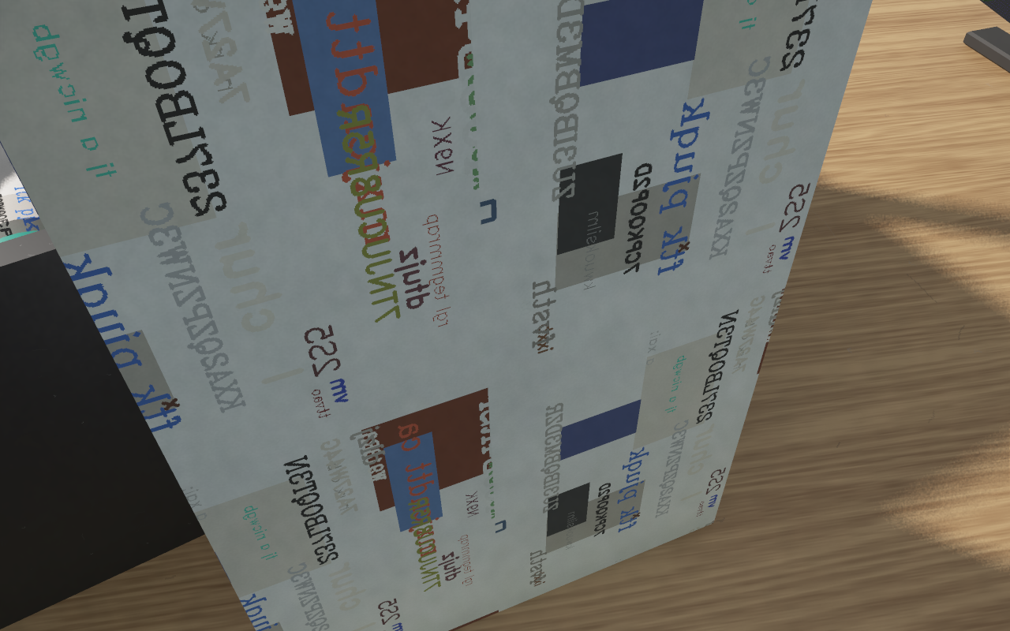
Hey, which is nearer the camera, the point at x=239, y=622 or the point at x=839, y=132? the point at x=239, y=622
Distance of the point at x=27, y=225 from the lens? approx. 40.7 cm
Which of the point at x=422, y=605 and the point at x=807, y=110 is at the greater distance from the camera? the point at x=422, y=605
